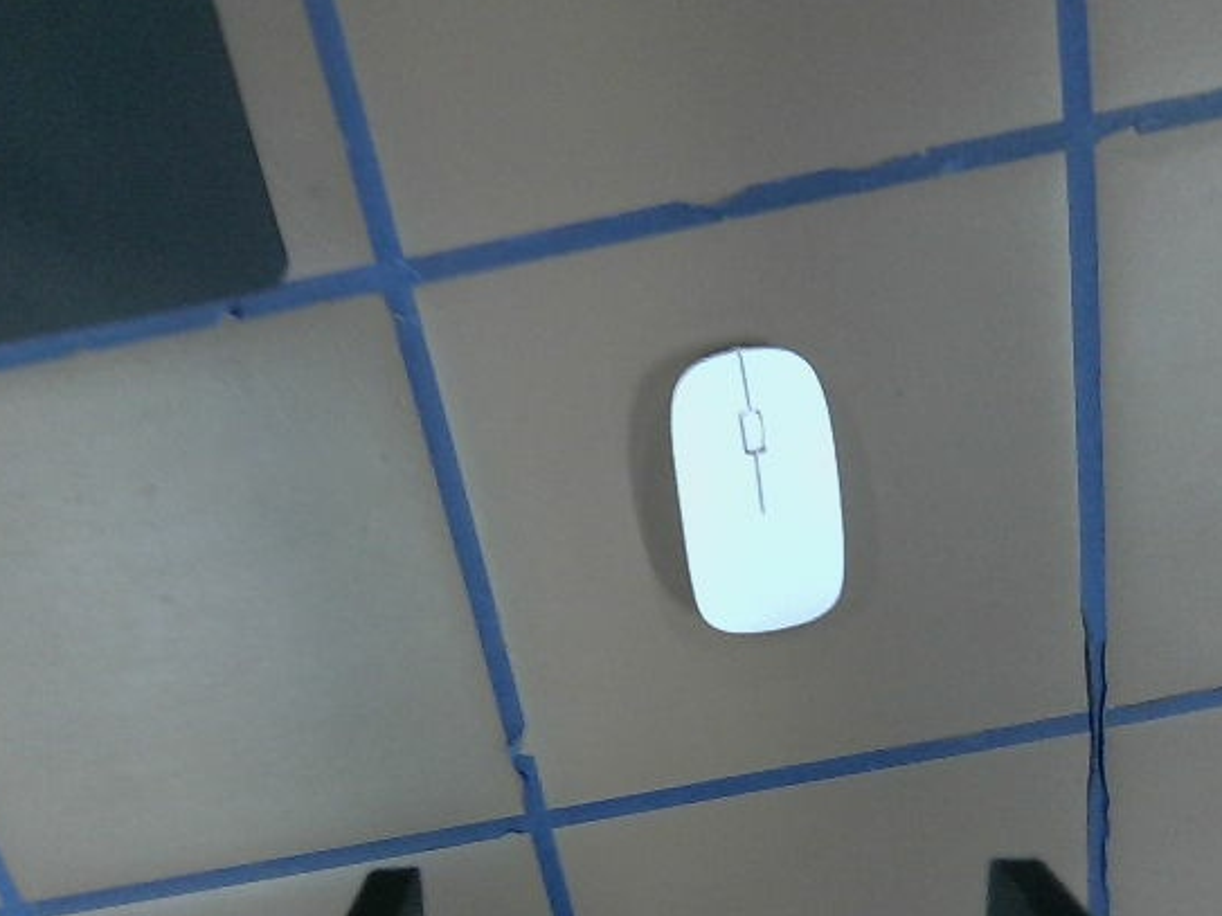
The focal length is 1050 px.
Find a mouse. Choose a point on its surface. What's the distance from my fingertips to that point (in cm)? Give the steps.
Where the fingertips would meet: pixel (700, 899), depth ≈ 16.0 cm
Mouse: pixel (750, 430), depth ≈ 37.5 cm
Forward = object depth − fingertip depth = 37.5 − 16.0 = 21.5 cm
Right of the fingertips ≈ 3.4 cm
Down from the fingertips ≈ -9.0 cm
Straight-line distance = √(forward² + right² + down²) = √(21.5² + 3.4² + (-9.0)²) = 23.6 cm
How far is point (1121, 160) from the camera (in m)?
0.359
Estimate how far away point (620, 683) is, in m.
0.431
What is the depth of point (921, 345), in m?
0.380
